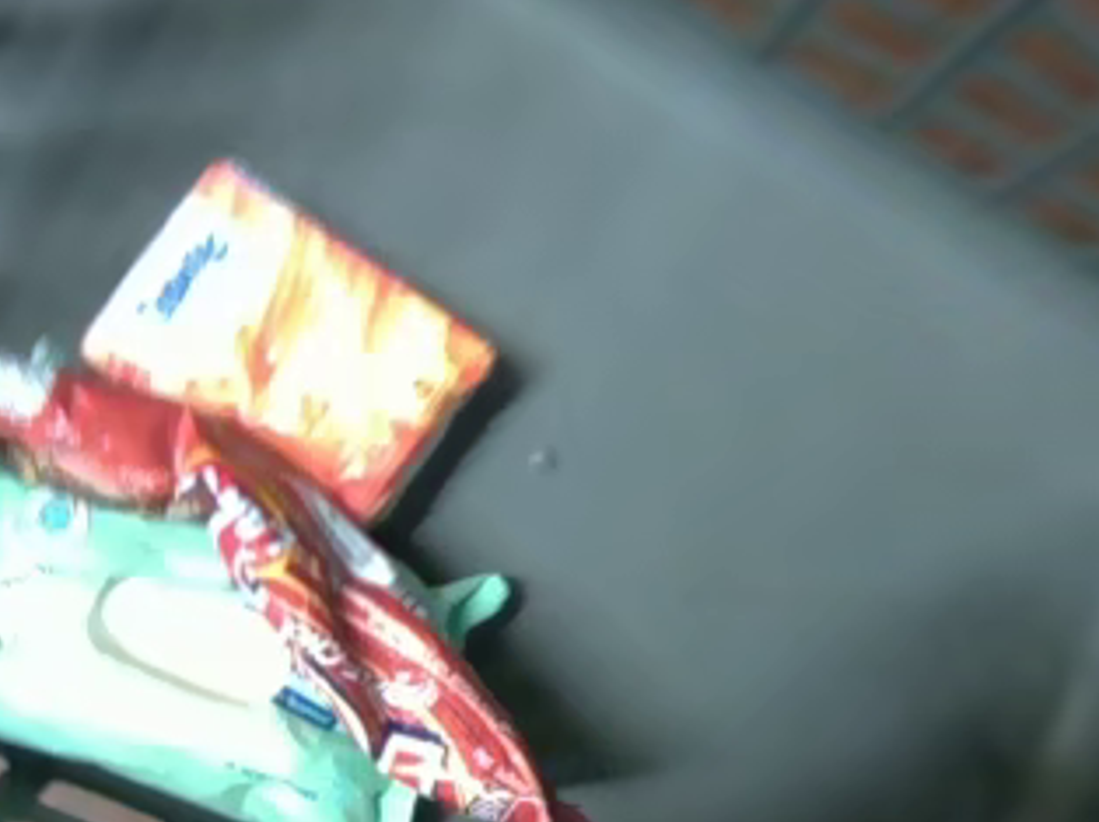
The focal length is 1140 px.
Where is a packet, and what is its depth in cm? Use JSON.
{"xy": [260, 323], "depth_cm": 25.0}
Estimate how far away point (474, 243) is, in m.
0.286
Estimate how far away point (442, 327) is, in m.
0.263
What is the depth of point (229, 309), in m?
0.248
